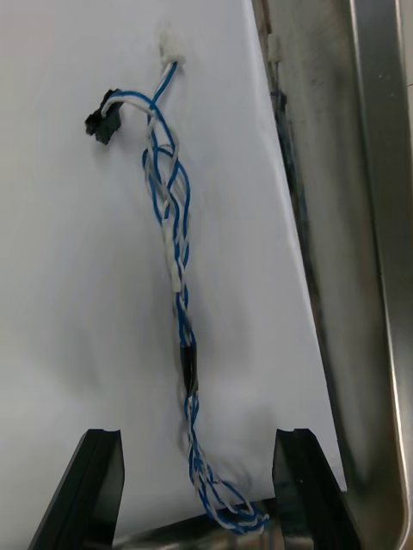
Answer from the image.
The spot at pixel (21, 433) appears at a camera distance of 12cm.
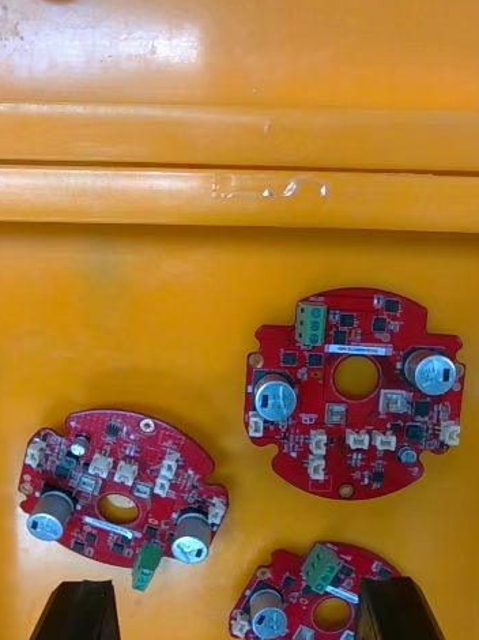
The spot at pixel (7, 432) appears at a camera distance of 24cm.
